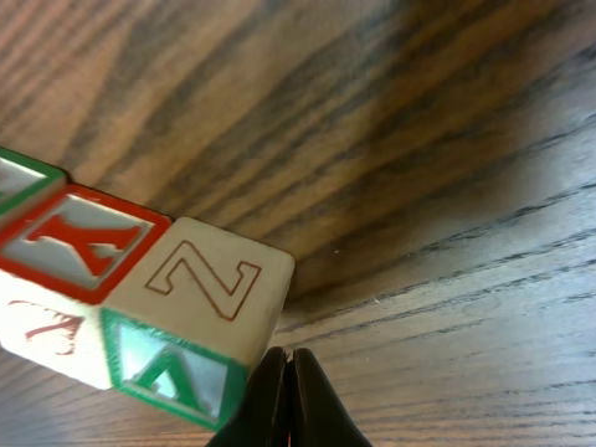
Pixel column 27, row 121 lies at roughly 9 cm from the camera.
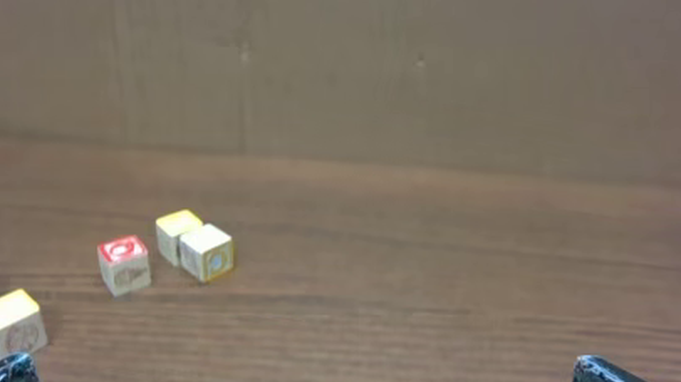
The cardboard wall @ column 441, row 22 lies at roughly 57 cm from the camera.
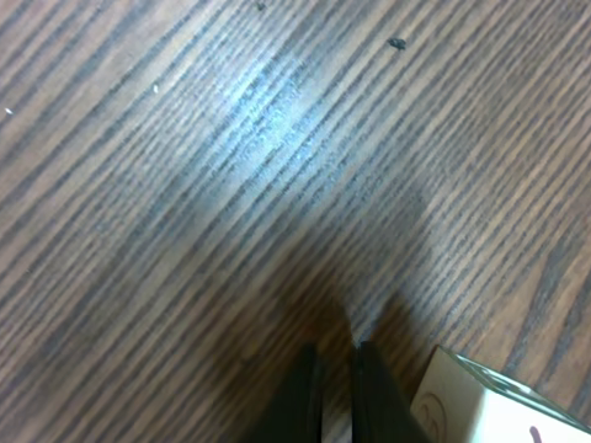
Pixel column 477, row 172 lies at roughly 10 cm from the camera.
